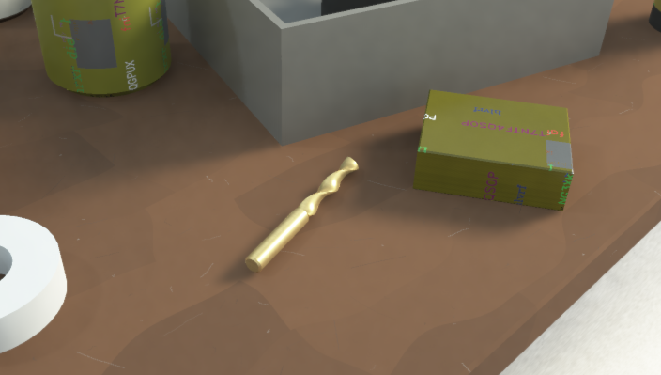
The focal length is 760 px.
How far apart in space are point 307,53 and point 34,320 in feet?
0.64

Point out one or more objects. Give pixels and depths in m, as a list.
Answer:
- box (495,150): 0.406 m

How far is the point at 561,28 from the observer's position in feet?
1.70

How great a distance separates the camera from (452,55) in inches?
18.84

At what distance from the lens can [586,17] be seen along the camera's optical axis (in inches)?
20.63

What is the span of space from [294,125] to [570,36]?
21.6cm

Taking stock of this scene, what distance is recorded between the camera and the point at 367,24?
431 millimetres

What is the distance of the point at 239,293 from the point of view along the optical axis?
0.35 metres

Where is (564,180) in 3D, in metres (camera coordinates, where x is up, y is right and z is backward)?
(0.003, 0.123, -0.397)

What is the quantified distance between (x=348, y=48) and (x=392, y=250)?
12.4cm

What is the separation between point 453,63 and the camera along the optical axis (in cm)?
48.3

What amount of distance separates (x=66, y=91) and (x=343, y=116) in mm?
178

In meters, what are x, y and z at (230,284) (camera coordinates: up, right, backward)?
(-0.045, -0.047, -0.358)

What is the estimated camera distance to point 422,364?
325 mm

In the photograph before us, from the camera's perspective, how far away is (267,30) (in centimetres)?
42.0
